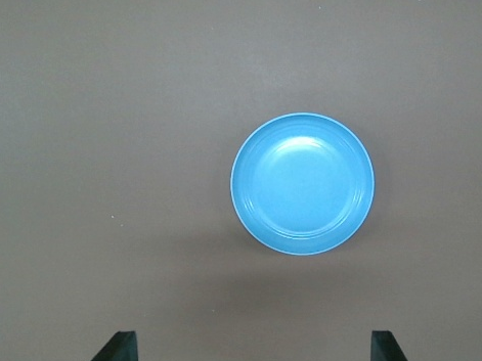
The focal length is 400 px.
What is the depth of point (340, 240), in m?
0.555
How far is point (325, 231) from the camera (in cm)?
56.6
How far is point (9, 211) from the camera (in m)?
0.573
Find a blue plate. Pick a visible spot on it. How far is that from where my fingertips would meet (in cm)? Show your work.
Where the fingertips would meet: pixel (255, 340), depth ≈ 16.4 cm
Blue plate: pixel (303, 183), depth ≈ 56.5 cm
Ahead = object depth - fingertip depth = 56.5 - 16.4 = 40.1 cm
Right of the fingertips ≈ 4.3 cm
Down from the fingertips ≈ -7.2 cm
Straight-line distance = sqrt(ahead^2 + right^2 + down^2) = sqrt(40.1^2 + 4.3^2 + (-7.2)^2) = 41.0 cm
